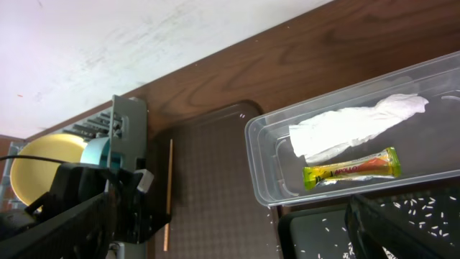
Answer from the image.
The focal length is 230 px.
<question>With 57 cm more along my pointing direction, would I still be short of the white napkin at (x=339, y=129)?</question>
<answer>nope</answer>
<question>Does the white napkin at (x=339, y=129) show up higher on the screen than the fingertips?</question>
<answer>Yep.</answer>
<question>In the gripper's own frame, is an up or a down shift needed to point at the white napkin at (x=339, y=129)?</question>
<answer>For pointing at the white napkin at (x=339, y=129), the required vertical shift in the gripper's frame is down.</answer>
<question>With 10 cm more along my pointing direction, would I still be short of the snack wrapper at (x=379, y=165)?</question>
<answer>yep</answer>
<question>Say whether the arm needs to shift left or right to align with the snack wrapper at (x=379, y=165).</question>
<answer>Right!</answer>
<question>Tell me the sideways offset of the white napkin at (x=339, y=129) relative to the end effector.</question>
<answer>Close to 17.3 cm right.</answer>
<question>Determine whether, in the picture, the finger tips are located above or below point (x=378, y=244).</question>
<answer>The finger tips appear above point (x=378, y=244) in the picture.</answer>
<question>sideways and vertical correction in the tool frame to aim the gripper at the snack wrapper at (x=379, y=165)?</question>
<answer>The gripper should go 21.7 cm right and 11.6 cm down.</answer>
